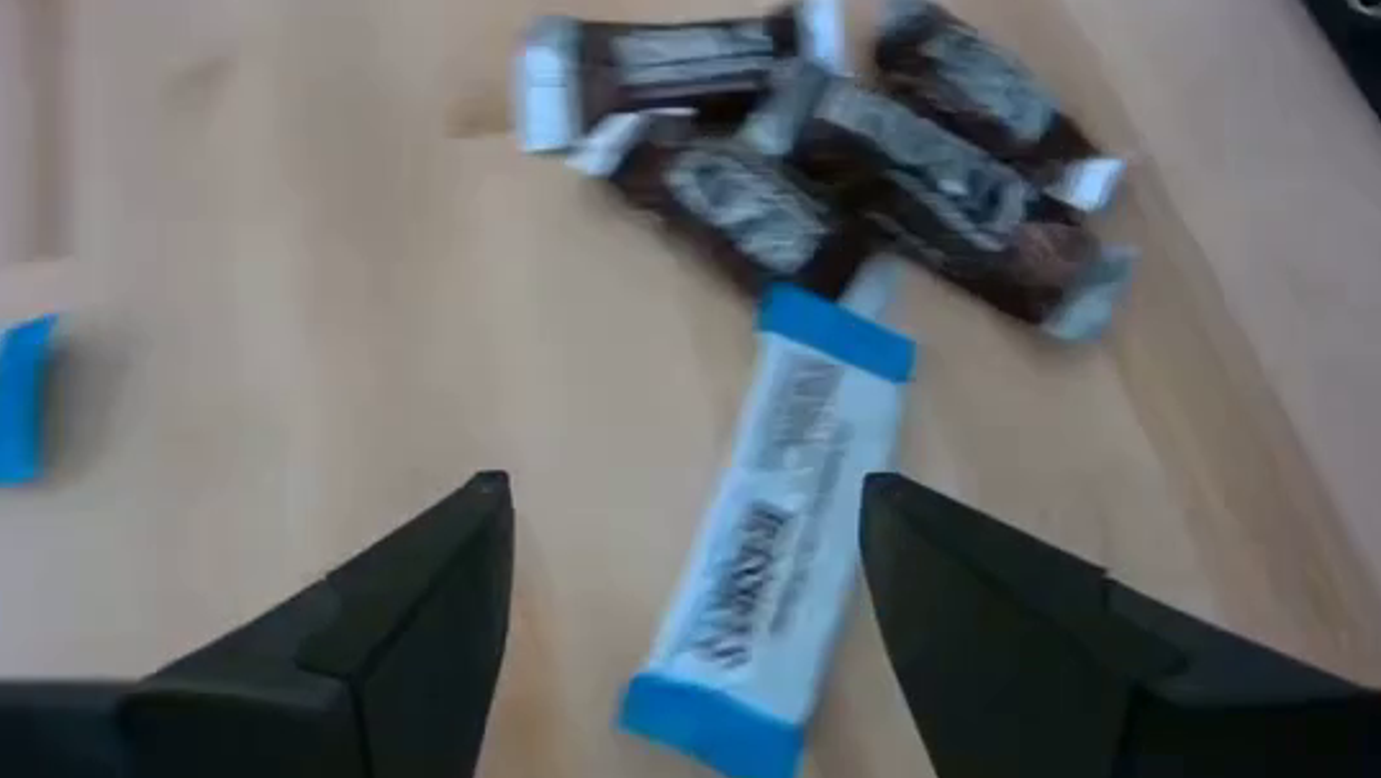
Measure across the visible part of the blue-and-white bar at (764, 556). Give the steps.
Physical span ≈ 9.6 cm
Endpoints: (701, 762), (842, 303)
Span in pixels = √((842 − 701)² + (762 − 303)²) = 480 px
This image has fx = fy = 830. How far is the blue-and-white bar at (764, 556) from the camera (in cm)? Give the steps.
Depth = focal length × physical span / span in pixels = 830 × 9.6 / 480 = 16.6 cm
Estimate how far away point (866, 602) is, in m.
0.17
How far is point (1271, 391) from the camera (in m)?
0.18
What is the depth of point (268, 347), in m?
0.18
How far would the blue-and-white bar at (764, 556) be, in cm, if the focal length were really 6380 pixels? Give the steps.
Depth = focal length × physical span / span in pixels = 6380 × 9.6 / 480 = 127.6 cm
